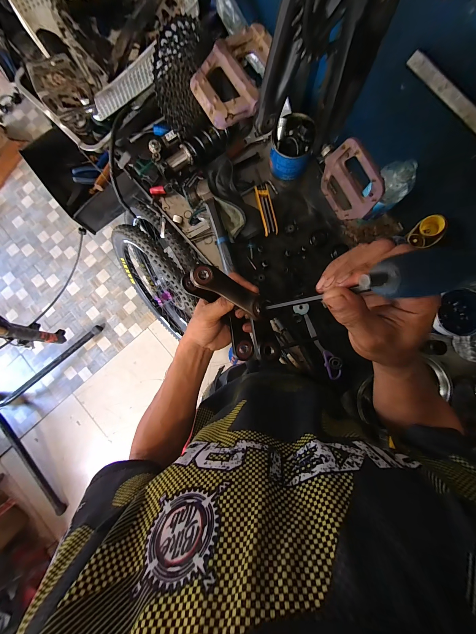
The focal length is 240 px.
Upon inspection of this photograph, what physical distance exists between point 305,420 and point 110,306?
1.476 metres

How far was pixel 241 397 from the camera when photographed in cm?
39.6

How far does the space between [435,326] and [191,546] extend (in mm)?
587

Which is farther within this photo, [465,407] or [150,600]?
[465,407]

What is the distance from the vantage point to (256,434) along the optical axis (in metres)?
0.278

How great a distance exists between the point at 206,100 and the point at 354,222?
45.3 centimetres

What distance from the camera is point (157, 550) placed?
0.617 ft

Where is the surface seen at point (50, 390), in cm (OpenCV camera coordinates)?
(-112.7, 44.0, 144.0)

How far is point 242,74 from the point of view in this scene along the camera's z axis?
0.947 ft

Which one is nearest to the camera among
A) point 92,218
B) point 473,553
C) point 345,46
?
point 473,553

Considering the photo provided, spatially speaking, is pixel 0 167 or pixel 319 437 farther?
pixel 0 167

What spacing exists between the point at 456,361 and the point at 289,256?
1.574 feet

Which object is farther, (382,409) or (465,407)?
(465,407)

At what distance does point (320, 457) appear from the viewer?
0.235 m

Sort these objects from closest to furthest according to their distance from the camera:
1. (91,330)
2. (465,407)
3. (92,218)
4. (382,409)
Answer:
(382,409)
(465,407)
(92,218)
(91,330)

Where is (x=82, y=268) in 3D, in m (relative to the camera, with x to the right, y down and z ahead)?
(-0.974, -0.304, 1.504)

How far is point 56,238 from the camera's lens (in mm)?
1543

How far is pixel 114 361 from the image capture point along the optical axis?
4.759 feet

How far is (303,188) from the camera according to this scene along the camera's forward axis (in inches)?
24.44

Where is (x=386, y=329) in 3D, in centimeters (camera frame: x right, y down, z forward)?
(12.2, 1.0, 19.6)

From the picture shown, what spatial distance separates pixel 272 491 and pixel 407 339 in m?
0.175

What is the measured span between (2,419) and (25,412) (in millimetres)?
121

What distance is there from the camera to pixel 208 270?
11.63 inches
